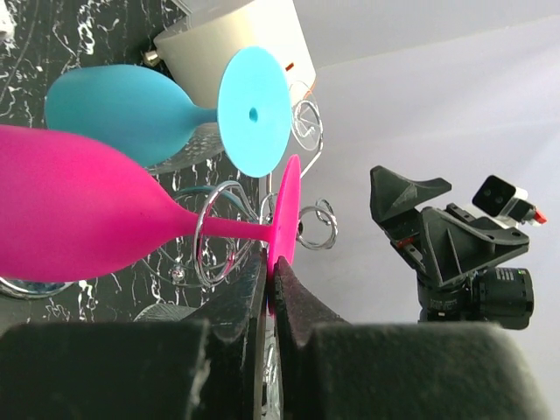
| pixel column 537, row 26 ↔ pixel column 482, row 205 distance (cm) | 62.6 |
| estimated depth of pixel column 329, row 22 (cm) | 79.3 |
| pixel column 443, row 289 camera range (cm) | 40.8 |
| distance between pixel column 509, row 87 and pixel column 104, row 95 (cm) | 84.9 |
| viewer distance to pixel column 537, row 26 (cm) | 74.9 |
| distance to pixel column 475, row 302 minus distance to pixel column 104, row 95 (cm) | 15.8 |
| Euclidean distance pixel column 475, row 302 to pixel column 443, row 289 (cm) | 3.6 |
| range to pixel column 509, row 87 (cm) | 75.3 |
